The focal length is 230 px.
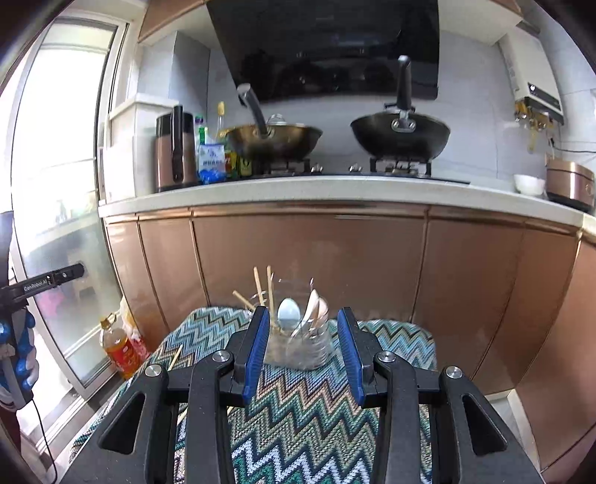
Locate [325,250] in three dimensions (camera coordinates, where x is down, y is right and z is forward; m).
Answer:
(-0.008, 0.048, 0.502)

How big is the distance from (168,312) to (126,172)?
520 millimetres

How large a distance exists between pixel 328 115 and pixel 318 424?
108.2 centimetres

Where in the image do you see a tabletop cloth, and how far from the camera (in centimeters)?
(306, 413), 30.8 centimeters

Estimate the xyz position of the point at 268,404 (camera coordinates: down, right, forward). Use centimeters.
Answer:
(25.7, -6.0, 32.8)

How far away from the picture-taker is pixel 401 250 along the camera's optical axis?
46.2 cm

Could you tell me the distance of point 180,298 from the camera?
67.4 cm

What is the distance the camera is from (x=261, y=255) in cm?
54.3

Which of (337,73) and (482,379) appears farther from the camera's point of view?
(337,73)

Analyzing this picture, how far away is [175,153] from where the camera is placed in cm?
54.5

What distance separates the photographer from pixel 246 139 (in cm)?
62.8

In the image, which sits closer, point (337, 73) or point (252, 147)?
point (252, 147)

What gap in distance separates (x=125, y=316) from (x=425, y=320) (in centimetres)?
122.8

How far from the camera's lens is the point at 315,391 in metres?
0.35

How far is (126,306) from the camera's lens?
2.692 feet

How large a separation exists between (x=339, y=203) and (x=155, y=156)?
23.59 inches

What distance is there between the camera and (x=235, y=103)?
95.5 cm

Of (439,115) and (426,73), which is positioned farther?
(439,115)

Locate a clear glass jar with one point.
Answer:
(298, 346)
